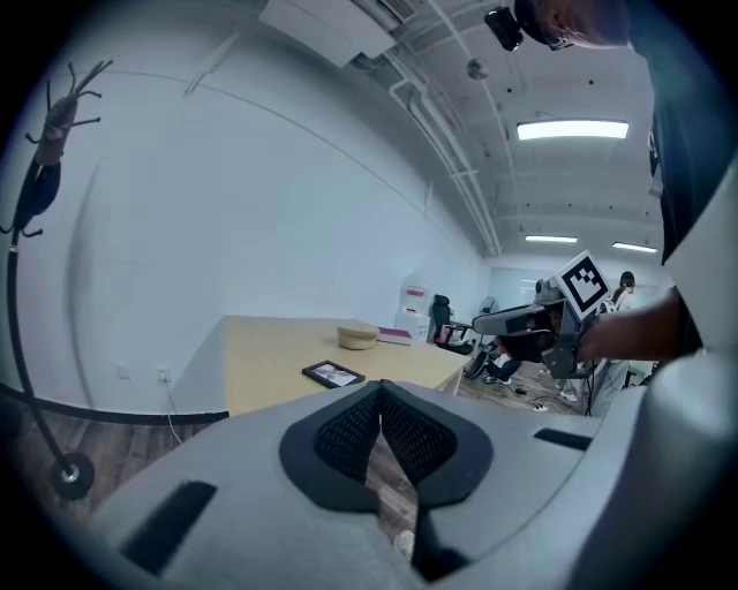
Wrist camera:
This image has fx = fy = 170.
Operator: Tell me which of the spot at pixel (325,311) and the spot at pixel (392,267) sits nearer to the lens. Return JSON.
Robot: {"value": "spot at pixel (325,311)"}
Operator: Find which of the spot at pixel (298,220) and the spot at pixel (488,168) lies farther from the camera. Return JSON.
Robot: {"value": "spot at pixel (488,168)"}
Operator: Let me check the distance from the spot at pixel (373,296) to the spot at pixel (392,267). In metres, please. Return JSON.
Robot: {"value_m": 0.40}
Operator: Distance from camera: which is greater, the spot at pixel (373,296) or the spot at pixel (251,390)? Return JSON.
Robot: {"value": "spot at pixel (373,296)"}
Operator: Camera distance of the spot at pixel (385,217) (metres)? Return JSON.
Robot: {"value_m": 1.68}
